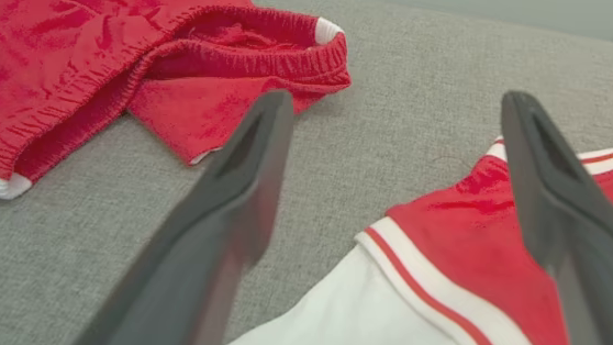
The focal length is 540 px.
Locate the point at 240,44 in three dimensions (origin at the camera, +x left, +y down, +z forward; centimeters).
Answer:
(3.5, -6.8, 28.5)

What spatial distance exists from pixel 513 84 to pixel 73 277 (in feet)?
0.80

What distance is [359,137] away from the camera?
271 millimetres

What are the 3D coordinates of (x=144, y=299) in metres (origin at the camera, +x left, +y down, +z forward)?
(0.020, 0.015, 0.073)

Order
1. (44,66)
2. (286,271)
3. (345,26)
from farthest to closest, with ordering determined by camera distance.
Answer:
(345,26) > (44,66) > (286,271)

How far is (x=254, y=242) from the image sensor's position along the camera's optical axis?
3.57 inches

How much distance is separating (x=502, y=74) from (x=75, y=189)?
0.24 m

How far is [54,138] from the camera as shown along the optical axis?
0.852ft

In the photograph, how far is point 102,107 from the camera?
0.27m

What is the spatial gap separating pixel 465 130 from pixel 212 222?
0.22m

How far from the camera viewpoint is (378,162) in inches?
10.18

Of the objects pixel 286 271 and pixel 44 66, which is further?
pixel 44 66

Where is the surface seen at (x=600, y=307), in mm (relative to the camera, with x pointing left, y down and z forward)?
(-38, 18, 69)

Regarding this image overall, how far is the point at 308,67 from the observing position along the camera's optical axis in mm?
260

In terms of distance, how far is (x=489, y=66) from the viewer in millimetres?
318

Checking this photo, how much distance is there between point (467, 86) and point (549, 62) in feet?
0.23

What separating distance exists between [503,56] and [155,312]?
310mm

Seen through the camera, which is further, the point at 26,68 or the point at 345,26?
the point at 345,26

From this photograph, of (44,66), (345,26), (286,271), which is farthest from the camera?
(345,26)

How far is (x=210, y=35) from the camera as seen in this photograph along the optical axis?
0.930ft

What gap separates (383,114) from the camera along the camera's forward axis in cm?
28.3

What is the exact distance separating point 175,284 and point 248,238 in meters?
0.02
